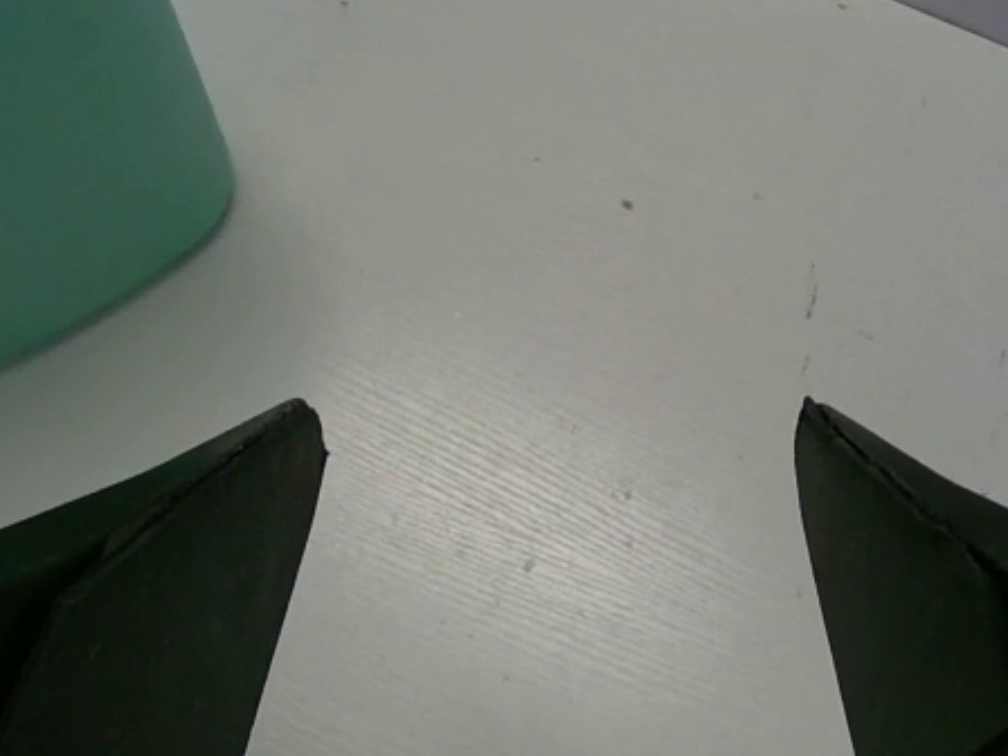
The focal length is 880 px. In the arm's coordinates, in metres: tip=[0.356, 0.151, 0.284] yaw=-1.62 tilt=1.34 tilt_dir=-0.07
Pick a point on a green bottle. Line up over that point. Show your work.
Green bottle: at (50, 156)
Where the gripper would land: (521, 626)
Offset right in the image ≈ -0.182 m
Offset up in the image ≈ 0.144 m
Image right, in the arm's axes = (cos(yaw), sin(yaw)) = (cos(-1.62), sin(-1.62)) = (-0.049, -0.999)
Image up, in the arm's axes = (-sin(yaw), cos(yaw)) = (0.999, -0.049)
Move = offset right × image right + offset up × image up = -0.182 × (-0.049, -0.999) + 0.144 × (0.999, -0.049) = (0.153, 0.175) m
Target = tip + move = (0.356, 0.151) + (0.153, 0.175) = (0.509, 0.326) m
Length of the move = √(0.153² + 0.175²) = 0.232 m
Already lined up (within 0.02 m)? 0.232 ≥ 0.02, so no
